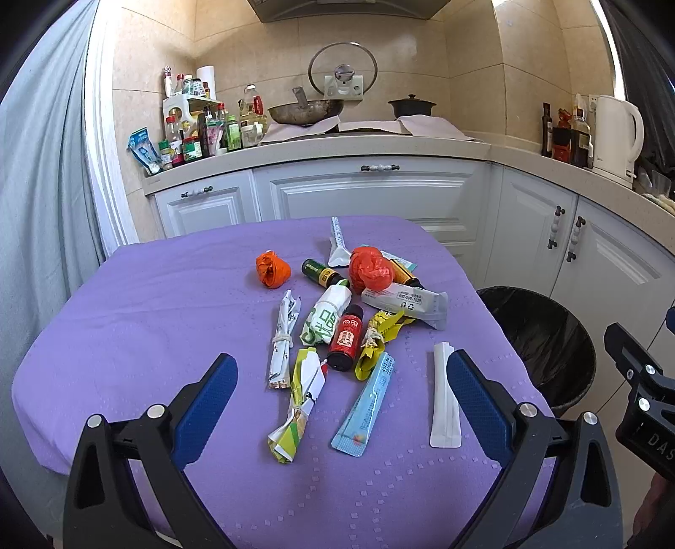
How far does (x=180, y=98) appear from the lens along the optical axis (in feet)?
2.097

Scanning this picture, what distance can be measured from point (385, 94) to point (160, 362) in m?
1.357

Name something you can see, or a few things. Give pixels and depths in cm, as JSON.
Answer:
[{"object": "kitchen counter", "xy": [380, 146], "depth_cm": 67.7}, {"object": "purple tablecloth", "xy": [148, 321], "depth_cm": 27.4}, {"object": "red bottle", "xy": [347, 338], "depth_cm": 21.7}, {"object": "wok", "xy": [306, 112], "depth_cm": 76.5}]

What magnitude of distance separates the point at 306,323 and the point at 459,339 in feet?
0.496

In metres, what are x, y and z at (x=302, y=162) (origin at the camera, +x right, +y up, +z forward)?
(-0.115, 0.359, 0.702)

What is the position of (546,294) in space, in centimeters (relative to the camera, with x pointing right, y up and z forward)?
(57.2, -3.0, 55.6)

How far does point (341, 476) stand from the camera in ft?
0.442

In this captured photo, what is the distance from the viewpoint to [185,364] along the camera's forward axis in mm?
219

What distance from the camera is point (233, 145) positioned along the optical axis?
834 millimetres

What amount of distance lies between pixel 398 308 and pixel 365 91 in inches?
47.01

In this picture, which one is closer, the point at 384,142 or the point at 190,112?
the point at 384,142

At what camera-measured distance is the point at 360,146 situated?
0.675m

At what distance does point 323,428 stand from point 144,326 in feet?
0.893

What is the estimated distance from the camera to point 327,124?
28.70 inches

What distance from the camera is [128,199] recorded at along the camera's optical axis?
0.586 m

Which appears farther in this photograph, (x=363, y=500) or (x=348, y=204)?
(x=348, y=204)

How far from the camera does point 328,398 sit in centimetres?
18.9

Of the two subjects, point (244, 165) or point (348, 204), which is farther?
point (348, 204)
